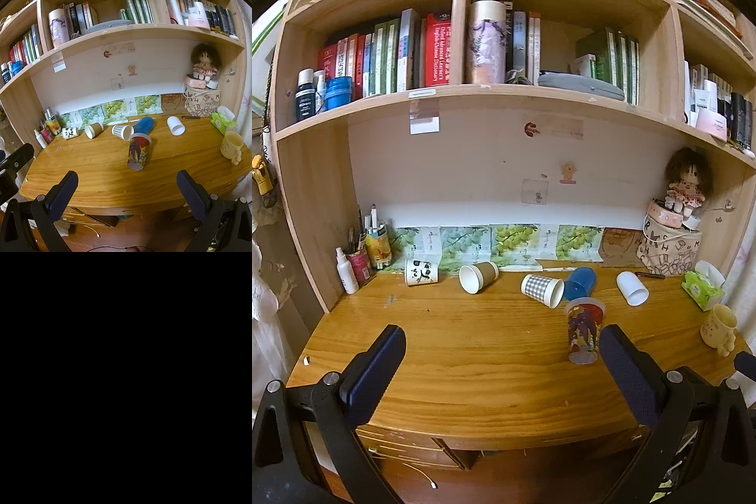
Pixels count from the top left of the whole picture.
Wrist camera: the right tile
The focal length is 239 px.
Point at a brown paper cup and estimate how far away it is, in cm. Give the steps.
Position in the image: (478, 276)
Edge pixels: (460, 281), (499, 274)
Apparent size = √((499 - 460)² + (281 - 274)²) = 40 px
True size ≈ 10.1 cm
Distance from the camera = focal length · true size / apparent size = 239 · 10.1 / 40 = 60.3 cm
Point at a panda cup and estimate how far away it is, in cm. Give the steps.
Position in the image: (421, 272)
Edge pixels: (404, 273), (438, 269)
Apparent size = √((438 - 404)² + (273 - 269)²) = 34 px
True size ≈ 8.6 cm
Distance from the camera = focal length · true size / apparent size = 239 · 8.6 / 34 = 60.5 cm
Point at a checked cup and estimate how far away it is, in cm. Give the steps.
Position in the image: (542, 290)
Edge pixels: (520, 288), (563, 294)
Apparent size = √((563 - 520)² + (294 - 288)²) = 43 px
True size ≈ 10.2 cm
Distance from the camera = focal length · true size / apparent size = 239 · 10.2 / 43 = 56.7 cm
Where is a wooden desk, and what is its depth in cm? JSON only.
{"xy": [460, 349], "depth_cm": 44.0}
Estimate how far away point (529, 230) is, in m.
0.712
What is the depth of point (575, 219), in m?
0.697
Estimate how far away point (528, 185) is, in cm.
64.1
